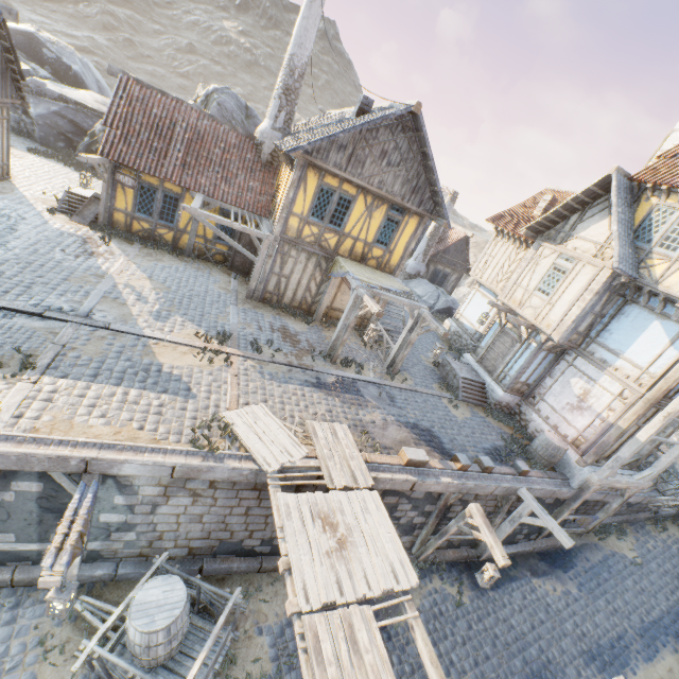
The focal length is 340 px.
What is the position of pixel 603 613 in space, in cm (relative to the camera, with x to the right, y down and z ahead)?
(899, 935, 1158)

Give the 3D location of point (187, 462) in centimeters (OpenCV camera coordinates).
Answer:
(-304, 245, 678)

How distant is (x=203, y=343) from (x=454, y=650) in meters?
11.1

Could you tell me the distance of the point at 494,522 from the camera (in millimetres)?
11422

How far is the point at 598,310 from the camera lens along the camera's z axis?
41.0 ft

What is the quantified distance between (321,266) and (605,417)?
12.0m

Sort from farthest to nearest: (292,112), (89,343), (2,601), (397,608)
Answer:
(292,112) → (397,608) → (89,343) → (2,601)

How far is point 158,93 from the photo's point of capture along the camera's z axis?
14102 millimetres

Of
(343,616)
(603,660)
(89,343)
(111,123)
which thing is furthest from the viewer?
(111,123)

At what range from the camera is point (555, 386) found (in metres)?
13.8

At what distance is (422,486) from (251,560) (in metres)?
4.82

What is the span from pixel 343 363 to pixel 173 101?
1315cm

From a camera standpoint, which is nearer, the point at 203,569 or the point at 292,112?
the point at 203,569

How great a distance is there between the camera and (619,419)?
11.6 metres

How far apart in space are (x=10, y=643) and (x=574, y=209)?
20.4 m

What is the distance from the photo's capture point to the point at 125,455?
642cm

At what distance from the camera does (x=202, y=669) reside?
6125mm

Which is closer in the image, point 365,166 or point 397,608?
point 397,608

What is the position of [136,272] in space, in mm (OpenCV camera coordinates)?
(-7490, -2484, 12516)

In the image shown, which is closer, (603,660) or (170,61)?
(603,660)

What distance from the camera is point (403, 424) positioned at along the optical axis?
36.8 feet

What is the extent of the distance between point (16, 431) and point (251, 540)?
17.9 feet

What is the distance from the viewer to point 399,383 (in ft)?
44.1
